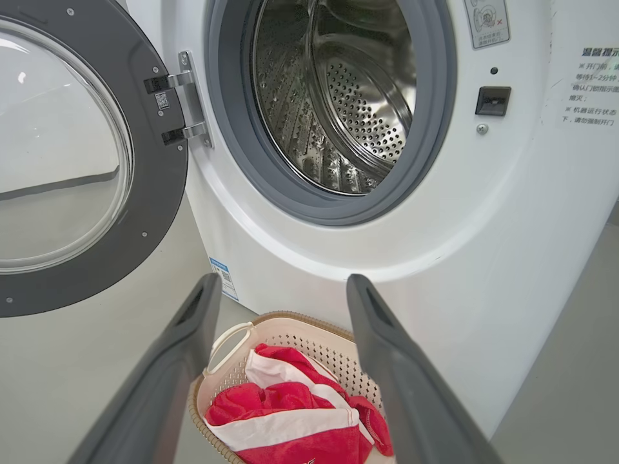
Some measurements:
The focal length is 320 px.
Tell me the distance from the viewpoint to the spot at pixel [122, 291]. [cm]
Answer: 82.5cm
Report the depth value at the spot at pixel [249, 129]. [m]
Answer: 0.506m
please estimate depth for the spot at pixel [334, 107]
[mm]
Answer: 651mm
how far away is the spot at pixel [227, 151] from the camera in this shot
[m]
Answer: 0.512m
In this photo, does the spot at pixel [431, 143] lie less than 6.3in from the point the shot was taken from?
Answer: No
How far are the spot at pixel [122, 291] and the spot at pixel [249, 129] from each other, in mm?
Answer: 627mm
